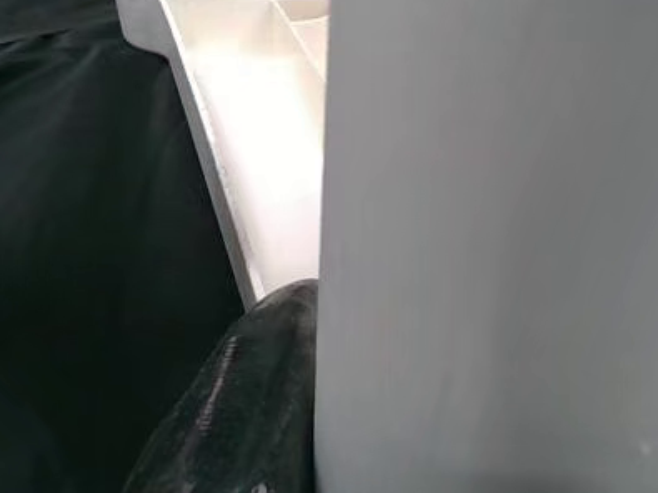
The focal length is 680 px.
Query: Give me the range from the camera to the spot at x=229, y=383.
(A) 20 cm
(B) 11 cm
(C) 7 cm
(D) 34 cm
Result: C
Query: Give me the range from the camera to the spot at x=362, y=393.
(A) 3 cm
(B) 2 cm
(C) 6 cm
(D) 4 cm
Result: C
Query: Give me the range from the camera to the spot at x=390, y=357.
(A) 6 cm
(B) 11 cm
Result: A
Query: Give me the range from the camera to the spot at x=345, y=462.
(A) 2 cm
(B) 3 cm
(C) 6 cm
Result: C
Query: Give me the range from the camera to the spot at x=324, y=405.
(A) 6 cm
(B) 13 cm
Result: A
Query: Give me the range from the camera to the spot at x=249, y=348.
(A) 3 cm
(B) 7 cm
(C) 15 cm
(D) 31 cm
Result: B
